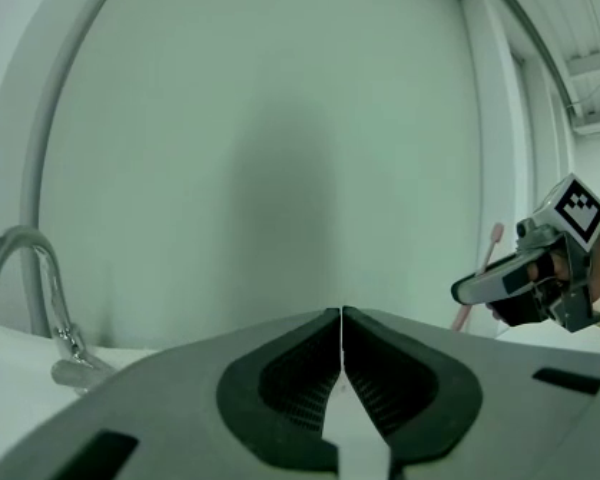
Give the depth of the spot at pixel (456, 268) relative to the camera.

763 mm

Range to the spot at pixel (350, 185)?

548 mm

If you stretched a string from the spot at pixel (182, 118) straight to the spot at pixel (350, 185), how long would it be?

438 mm

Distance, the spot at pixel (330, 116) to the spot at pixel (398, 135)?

244 mm

